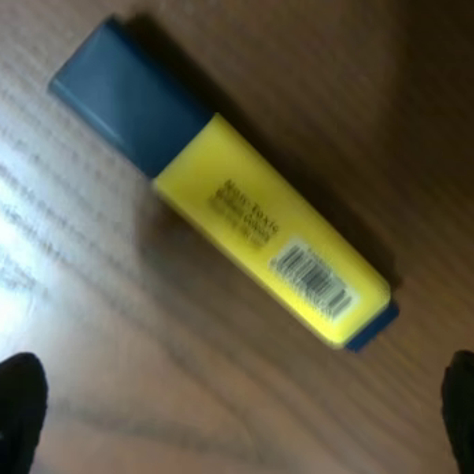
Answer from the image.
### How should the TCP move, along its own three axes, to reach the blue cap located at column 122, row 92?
Go 0.028 metres to the left, 0.056 metres up and 0.037 metres forward.

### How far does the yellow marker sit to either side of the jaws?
Looks like 0.006 metres to the left.

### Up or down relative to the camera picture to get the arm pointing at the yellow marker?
Shift up.

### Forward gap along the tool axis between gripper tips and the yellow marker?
Something like 0.037 metres.

